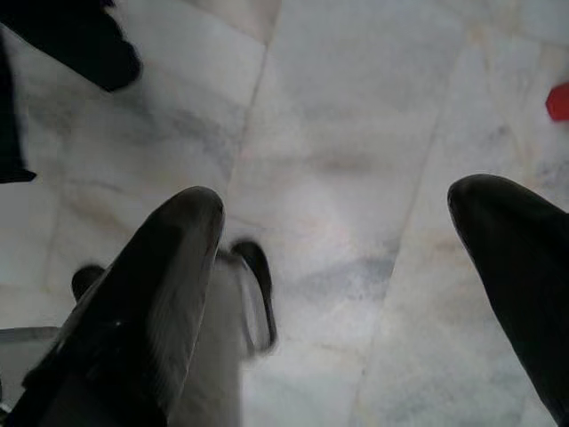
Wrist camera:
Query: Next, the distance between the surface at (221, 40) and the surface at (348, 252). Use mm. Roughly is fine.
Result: 428mm
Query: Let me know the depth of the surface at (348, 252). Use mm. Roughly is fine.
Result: 648mm
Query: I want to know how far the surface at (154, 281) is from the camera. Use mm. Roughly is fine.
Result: 62mm
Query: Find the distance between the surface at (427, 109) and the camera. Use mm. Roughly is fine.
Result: 643mm
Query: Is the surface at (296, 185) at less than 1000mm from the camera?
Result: yes
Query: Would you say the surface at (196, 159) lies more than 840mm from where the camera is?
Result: no
